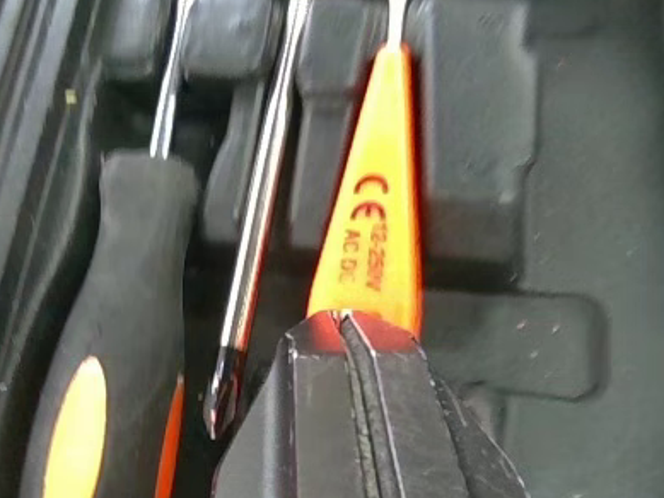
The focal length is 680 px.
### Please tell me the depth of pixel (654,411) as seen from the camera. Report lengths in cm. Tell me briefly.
Somewhere near 11.9 cm.

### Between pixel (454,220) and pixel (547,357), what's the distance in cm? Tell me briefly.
approx 3.1 cm

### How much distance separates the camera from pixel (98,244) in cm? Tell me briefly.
Pixel (98,244) sits about 12.0 cm away.

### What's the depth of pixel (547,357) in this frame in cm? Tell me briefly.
12.4 cm from the camera.

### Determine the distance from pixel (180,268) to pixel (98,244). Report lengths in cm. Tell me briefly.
About 1.6 cm apart.

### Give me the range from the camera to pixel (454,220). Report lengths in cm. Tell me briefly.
I'd estimate 11.7 cm.

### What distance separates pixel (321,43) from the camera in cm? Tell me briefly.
Looks like 13.0 cm.

